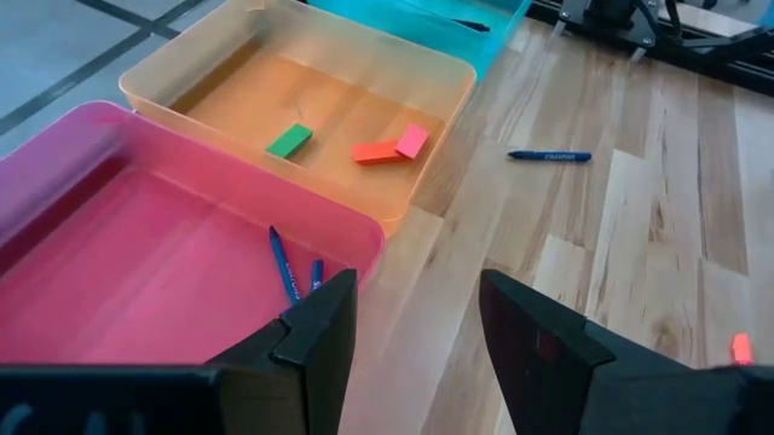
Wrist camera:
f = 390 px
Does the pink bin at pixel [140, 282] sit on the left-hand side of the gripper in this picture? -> yes
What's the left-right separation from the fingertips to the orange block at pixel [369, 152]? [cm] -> 3.0 cm left to line up with the orange block at pixel [369, 152].
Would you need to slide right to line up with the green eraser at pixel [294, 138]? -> no
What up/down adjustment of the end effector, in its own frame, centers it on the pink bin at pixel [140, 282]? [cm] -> In the gripper's own frame, the vertical correction needed to align with the pink bin at pixel [140, 282] is 8.5 cm down.
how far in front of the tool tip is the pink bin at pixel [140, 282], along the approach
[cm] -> 15.8 cm from the fingertips.
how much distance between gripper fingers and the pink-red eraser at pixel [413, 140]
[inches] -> About 11.1 in from the pink-red eraser at pixel [413, 140].
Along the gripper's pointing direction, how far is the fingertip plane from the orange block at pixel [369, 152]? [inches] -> Looks like 10.6 in.
